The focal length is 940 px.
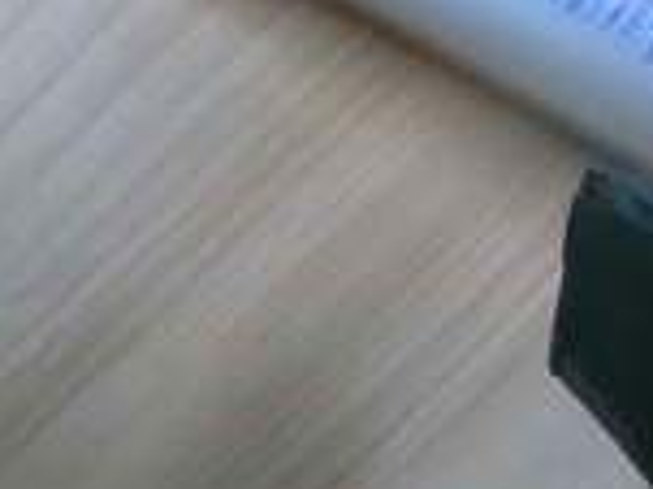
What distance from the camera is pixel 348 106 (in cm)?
15.1

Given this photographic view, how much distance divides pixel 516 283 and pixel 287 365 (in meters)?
0.04

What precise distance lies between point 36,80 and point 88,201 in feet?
0.07

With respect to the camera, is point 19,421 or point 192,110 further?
point 192,110

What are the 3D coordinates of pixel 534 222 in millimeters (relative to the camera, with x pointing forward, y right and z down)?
(153, 31, -3)

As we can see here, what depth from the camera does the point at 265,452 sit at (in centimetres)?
13.1

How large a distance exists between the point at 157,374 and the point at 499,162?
0.210ft

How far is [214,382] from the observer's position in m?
0.13

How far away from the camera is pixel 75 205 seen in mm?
134

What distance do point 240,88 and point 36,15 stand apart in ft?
0.11

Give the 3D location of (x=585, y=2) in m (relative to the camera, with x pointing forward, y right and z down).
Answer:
(0.147, 0.037, -0.036)

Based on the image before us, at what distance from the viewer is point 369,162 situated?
0.488 ft

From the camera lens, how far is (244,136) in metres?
0.14

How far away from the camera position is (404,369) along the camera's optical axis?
0.459 feet

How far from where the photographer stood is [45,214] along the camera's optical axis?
0.13m

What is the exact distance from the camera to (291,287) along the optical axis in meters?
0.14

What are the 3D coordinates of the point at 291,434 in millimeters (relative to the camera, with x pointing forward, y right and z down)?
(132, -5, 26)

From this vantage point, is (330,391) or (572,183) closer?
(330,391)
